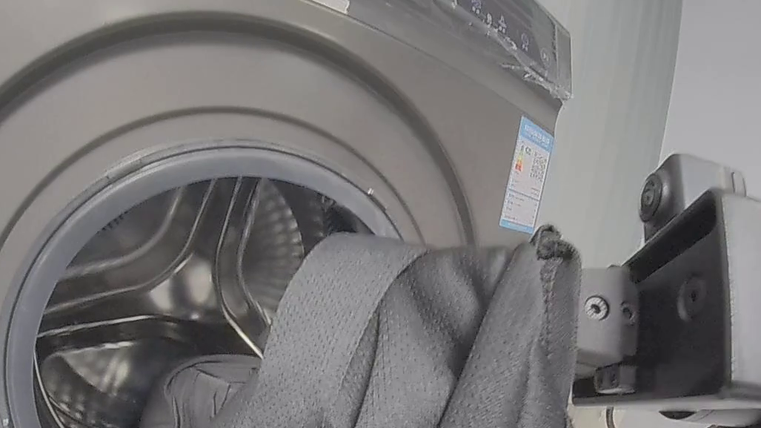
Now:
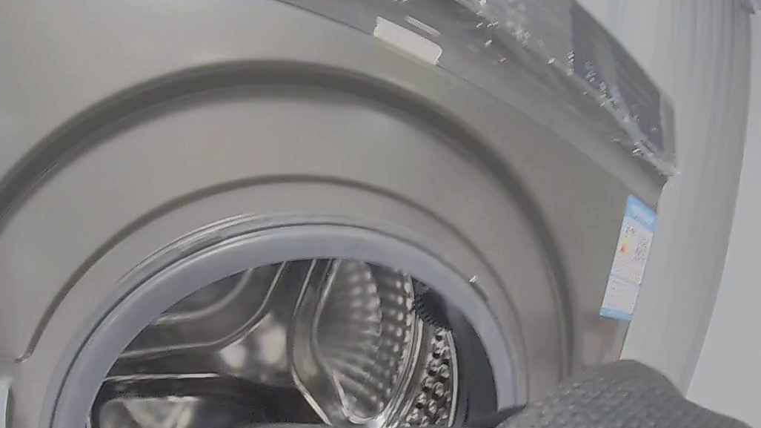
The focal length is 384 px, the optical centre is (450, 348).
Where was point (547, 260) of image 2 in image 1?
[441, 176]
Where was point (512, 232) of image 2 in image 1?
[405, 150]
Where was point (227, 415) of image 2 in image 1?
[162, 358]
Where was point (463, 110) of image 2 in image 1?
[352, 43]
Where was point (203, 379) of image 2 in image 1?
[135, 322]
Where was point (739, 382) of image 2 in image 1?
hidden
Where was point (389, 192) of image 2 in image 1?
[288, 118]
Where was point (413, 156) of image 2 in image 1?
[309, 85]
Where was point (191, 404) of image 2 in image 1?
[127, 352]
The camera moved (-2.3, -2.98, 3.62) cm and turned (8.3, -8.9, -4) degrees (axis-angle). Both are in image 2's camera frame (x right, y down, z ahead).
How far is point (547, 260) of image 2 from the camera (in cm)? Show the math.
Same point in image 1: (441, 176)
Lens distortion: too large to triangulate
Depth by eye ≈ 27.6 cm
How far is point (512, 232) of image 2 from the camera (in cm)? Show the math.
Same point in image 1: (405, 150)
Lens distortion: too large to triangulate
Depth by eye ≈ 25.2 cm
